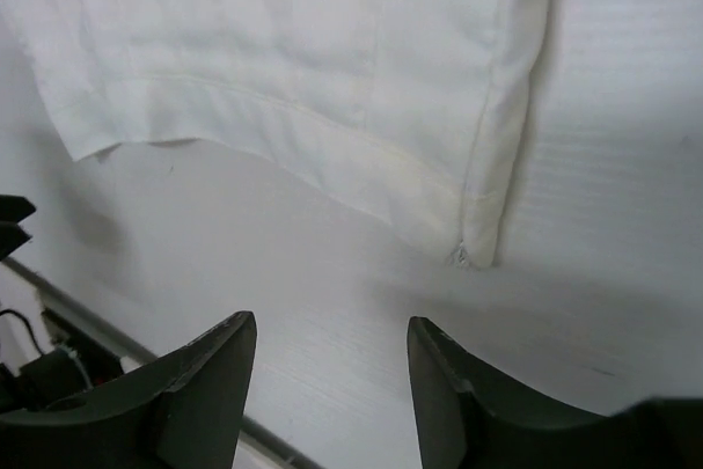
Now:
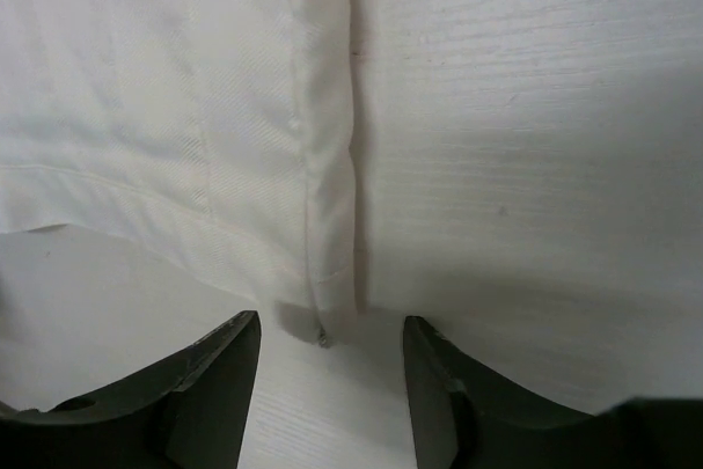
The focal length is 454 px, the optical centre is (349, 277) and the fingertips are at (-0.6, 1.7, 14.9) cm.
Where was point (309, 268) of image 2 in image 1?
[467, 185]
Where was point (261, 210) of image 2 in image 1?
[424, 125]
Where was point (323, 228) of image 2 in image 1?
[492, 145]
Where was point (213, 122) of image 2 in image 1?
[391, 33]
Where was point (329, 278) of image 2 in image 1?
[485, 196]
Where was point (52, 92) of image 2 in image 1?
[220, 3]
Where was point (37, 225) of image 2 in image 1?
[173, 136]
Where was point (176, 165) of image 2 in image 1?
[337, 78]
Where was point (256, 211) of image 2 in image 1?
[418, 126]
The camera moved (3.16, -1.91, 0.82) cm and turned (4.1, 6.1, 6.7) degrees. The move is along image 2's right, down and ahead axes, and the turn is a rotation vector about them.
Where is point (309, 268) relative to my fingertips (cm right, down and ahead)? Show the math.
Same point in image 1: (467, 185)
Lens distortion: small
With the camera's turn undone = (467, 185) rotated by (-4.1, -6.1, -6.7) degrees = (406, 210)
Parallax in x = 406 - 309 = 97 px
Pixels from centre = 406 - 349 = 57 px
Depth = (focal length × move right - pixels from centre × move ahead) / parallax = (454 × 3.16 - 57 × 0.82) / 97 = (1434.64 - 46.74) / 97 = 1387.9 / 97 = 14.3 cm
Right of the camera = (x - centre x) × depth / focal length = (309 - 349) × 14.3 / 454 = -1.3 cm
Down from the camera = (y - centre y) × depth / focal length = (268 - 277) × 14.3 / 454 = -0.3 cm
Offset = (right, down, depth) - fingertips = (-1.3, -0.3, 14.3) - (-0.6, 1.7, 14.9) = (-0.7, -2.0, -0.6) cm
Between the fingers? maybe
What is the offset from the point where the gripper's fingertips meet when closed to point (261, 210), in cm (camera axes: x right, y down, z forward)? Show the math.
Same point in image 1: (424, 125)
Lens distortion: small
With the camera's turn undone = (424, 125) rotated by (-4.1, -6.1, -6.7) degrees = (358, 157)
Parallax in x = 358 - 261 = 97 px
Pixels from centre = 358 - 349 = 9 px
Depth = (focal length × move right - pixels from centre × move ahead) / parallax = (454 × 3.16 - 9 × 0.82) / 97 = (1434.64 - 7.38) / 97 = 1427.26 / 97 = 14.7 cm
Right of the camera = (x - centre x) × depth / focal length = (261 - 349) × 14.7 / 454 = -2.8 cm
Down from the camera = (y - centre y) × depth / focal length = (210 - 277) × 14.7 / 454 = -2.2 cm
Offset = (right, down, depth) - fingertips = (-2.8, -2.2, 14.7) - (-0.6, 1.7, 14.9) = (-2.2, -3.9, -0.2) cm
Between the fingers? no
